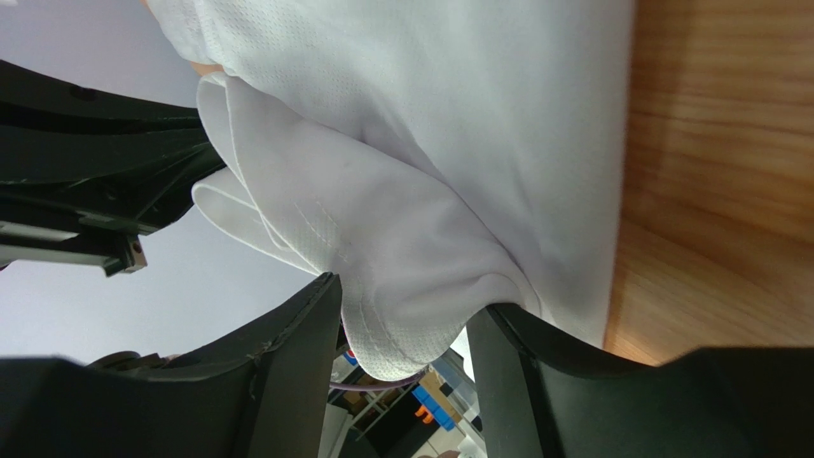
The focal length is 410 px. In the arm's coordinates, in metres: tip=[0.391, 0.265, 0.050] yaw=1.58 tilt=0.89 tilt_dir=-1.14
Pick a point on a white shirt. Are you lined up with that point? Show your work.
White shirt: at (430, 115)
Where the gripper would land if lowered vertically: (448, 233)
Offset right in the image ≈ -0.016 m
Offset up in the image ≈ 0.054 m
Image right, in the arm's axes = (cos(yaw), sin(yaw)) = (cos(1.58), sin(1.58)) = (-0.009, 1.000)
Image up, in the arm's axes = (-sin(yaw), cos(yaw)) = (-1.000, -0.009)
Move = offset right × image right + offset up × image up = -0.016 × (-0.009, 1.000) + 0.054 × (-1.000, -0.009) = (-0.054, -0.016) m
Goal = tip + move = (0.391, 0.265) + (-0.054, -0.016) = (0.337, 0.249) m
Length of the move = √((-0.054)² + (-0.016)²) = 0.056 m
Lined up (within 0.02 m)? 0.056 ≥ 0.02, so no
